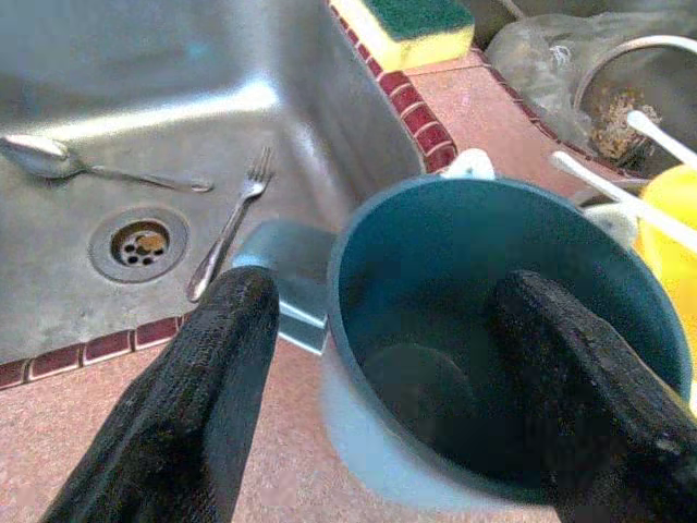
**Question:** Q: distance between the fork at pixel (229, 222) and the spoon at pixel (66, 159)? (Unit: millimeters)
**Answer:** About 167 mm.

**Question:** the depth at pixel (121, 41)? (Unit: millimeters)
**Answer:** Approximately 374 mm.

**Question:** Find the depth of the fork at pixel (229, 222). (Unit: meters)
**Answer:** Around 0.40 m.

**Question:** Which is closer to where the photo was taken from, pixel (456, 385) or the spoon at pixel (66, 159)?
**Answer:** Pixel (456, 385) is closer.

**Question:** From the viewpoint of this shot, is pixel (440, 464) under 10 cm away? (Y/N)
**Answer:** Y.

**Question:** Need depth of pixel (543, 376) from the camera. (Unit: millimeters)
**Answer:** Maybe 78 mm.

